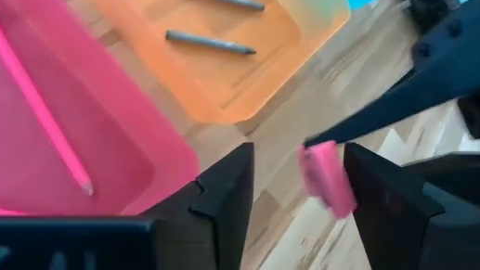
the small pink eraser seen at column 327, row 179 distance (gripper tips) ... 1.4 cm
